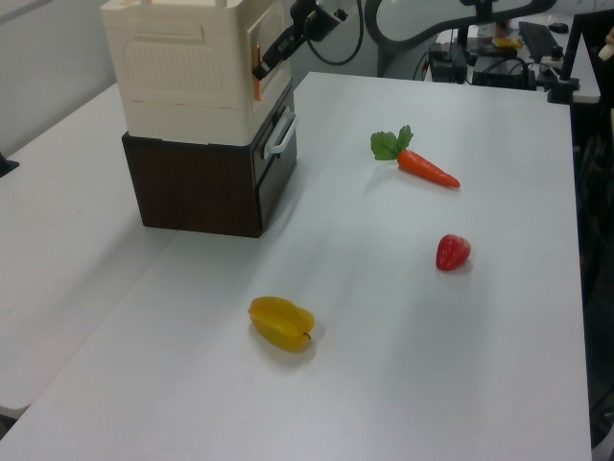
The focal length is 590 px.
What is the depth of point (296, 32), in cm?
96.2
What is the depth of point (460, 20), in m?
0.812
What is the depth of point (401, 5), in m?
0.806
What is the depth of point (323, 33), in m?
0.966
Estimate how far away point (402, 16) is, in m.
0.812
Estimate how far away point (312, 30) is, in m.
0.956
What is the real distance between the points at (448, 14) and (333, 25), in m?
0.217
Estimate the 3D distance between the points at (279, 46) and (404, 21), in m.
0.232
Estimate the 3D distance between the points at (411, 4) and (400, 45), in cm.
6.1
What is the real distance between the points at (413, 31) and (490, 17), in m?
0.105
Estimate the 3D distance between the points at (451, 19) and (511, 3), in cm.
8.1
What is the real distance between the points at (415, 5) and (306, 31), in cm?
21.5
